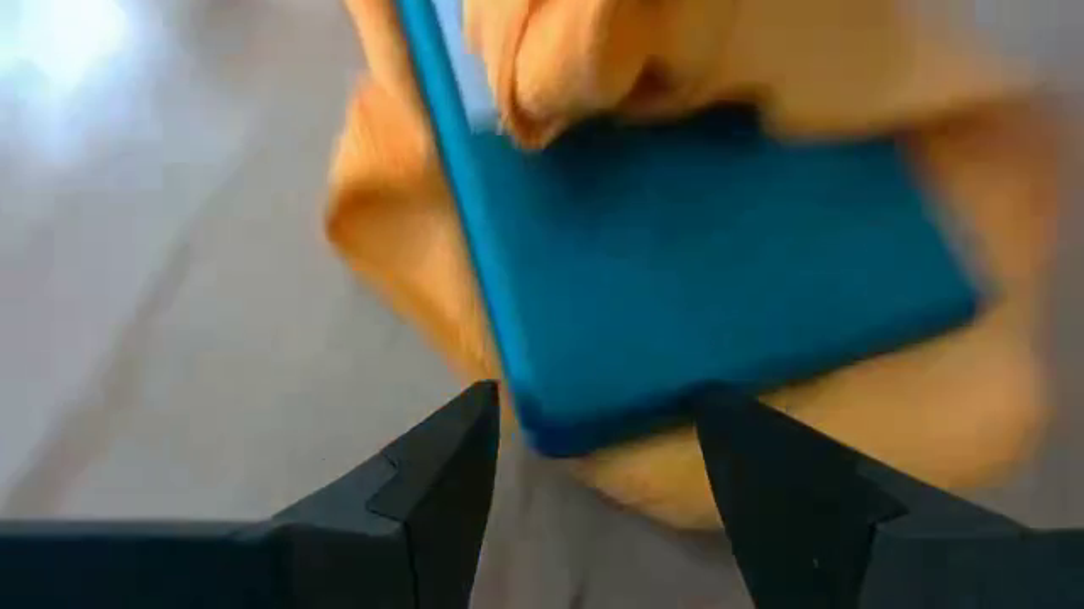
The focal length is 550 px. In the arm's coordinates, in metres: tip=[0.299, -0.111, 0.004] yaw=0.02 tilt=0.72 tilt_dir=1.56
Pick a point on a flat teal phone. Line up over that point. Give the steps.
Flat teal phone: at (712, 237)
Spot straight below the gripper: (596, 404)
Offset right in the picture ≈ 0.027 m
Offset up in the picture ≈ 0.036 m
Picture right, in the arm's axes = (cos(yaw), sin(yaw)) = (cos(0.02), sin(0.02)) = (1.000, 0.020)
Picture up, in the arm's axes = (-sin(yaw), cos(yaw)) = (-0.020, 1.000)
Move = offset right × picture right + offset up × picture up = 0.027 × (1.000, 0.020) + 0.036 × (-0.020, 1.000) = (0.026, 0.037) m
Goal = tip + move = (0.299, -0.111) + (0.026, 0.037) = (0.325, -0.074) m
Length of the move = √(0.026² + 0.037²) = 0.045 m
Lined up before the move (within 0.02 m)? 0.045 ≥ 0.02, so no
